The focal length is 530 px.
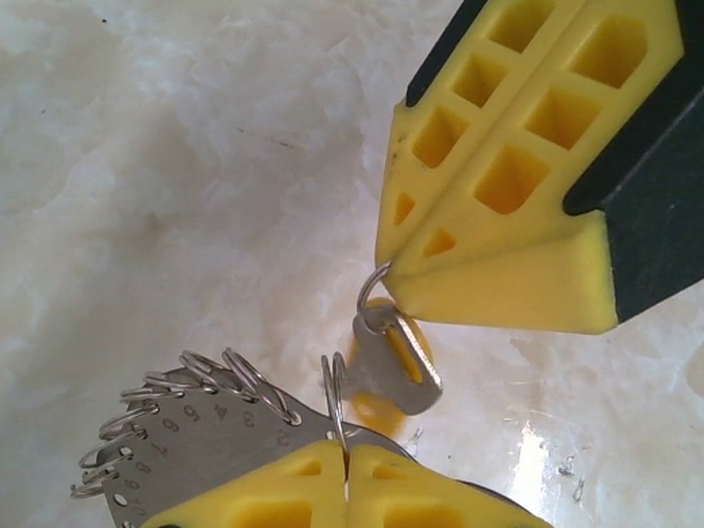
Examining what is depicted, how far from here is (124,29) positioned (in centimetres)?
30.0

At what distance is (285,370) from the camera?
0.23 metres

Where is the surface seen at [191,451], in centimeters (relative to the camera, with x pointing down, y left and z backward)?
(4.2, 3.6, -11.7)

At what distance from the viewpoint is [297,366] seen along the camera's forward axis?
23.0 centimetres

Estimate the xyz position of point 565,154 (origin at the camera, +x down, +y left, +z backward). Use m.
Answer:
(-0.016, -0.032, -0.079)

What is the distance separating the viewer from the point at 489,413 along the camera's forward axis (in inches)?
9.31

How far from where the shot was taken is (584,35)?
3.28 inches

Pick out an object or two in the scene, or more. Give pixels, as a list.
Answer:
- keyring (212, 416)

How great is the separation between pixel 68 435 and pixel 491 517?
188mm

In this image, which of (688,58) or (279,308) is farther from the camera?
(279,308)

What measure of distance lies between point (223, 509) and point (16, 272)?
205 mm

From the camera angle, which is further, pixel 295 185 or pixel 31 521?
pixel 295 185

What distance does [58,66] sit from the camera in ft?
0.92

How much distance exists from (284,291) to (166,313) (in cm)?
5.3

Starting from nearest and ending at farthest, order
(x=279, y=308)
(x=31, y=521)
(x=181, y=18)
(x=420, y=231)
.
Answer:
(x=420, y=231) < (x=31, y=521) < (x=279, y=308) < (x=181, y=18)

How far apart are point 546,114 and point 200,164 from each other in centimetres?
21.3

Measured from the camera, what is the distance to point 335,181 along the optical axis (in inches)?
11.00

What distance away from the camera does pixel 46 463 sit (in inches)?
7.66
